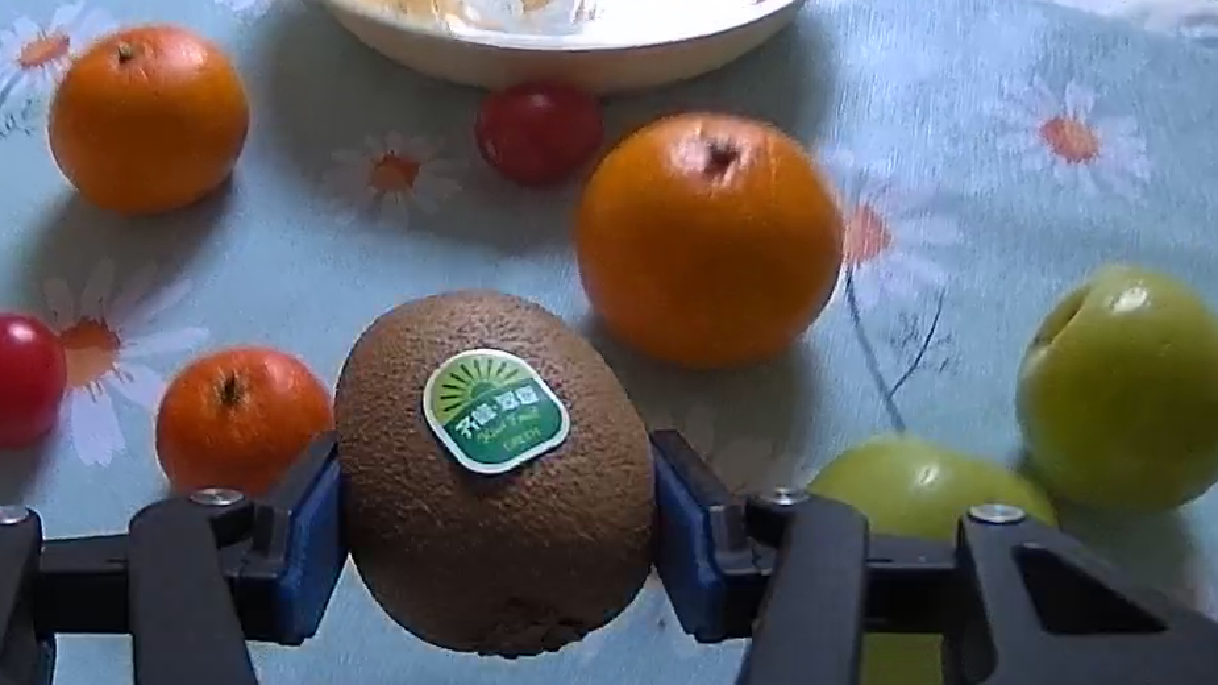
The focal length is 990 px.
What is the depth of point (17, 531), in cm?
8.6
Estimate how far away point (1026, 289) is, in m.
0.238
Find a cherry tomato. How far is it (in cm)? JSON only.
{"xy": [5, 368], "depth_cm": 20.8}
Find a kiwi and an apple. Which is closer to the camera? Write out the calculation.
Kiwi: at (495, 564), depth ~ 11.5 cm
Apple: at (1133, 381), depth ~ 16.7 cm
Depths: 11.5 < 16.7
Answer: kiwi
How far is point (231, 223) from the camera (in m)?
0.272
